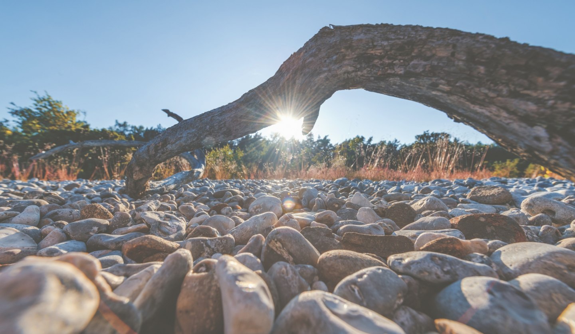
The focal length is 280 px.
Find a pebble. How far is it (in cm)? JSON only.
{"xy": [437, 267], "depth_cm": 21.8}
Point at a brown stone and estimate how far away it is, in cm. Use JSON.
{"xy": [489, 227], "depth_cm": 30.3}
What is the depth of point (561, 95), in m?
0.229
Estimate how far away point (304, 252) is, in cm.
25.0
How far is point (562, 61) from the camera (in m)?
0.229
